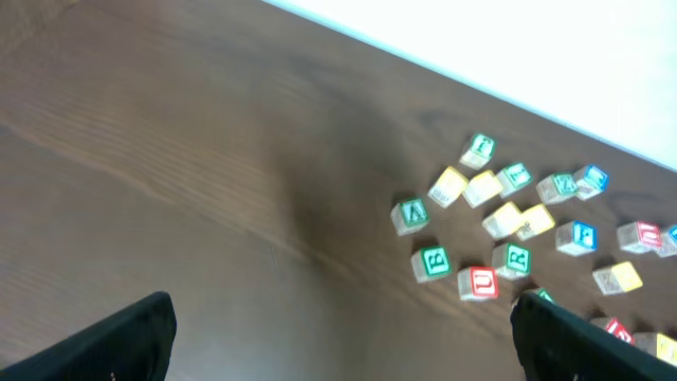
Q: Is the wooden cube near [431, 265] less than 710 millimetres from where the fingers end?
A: Yes
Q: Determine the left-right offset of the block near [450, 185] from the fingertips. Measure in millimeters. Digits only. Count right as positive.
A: 131
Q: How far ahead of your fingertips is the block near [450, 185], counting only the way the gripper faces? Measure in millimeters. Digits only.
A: 304
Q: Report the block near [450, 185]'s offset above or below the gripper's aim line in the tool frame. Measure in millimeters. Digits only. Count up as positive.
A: -104
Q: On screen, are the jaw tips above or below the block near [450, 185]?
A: Below
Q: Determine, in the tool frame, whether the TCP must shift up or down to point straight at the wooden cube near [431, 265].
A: down
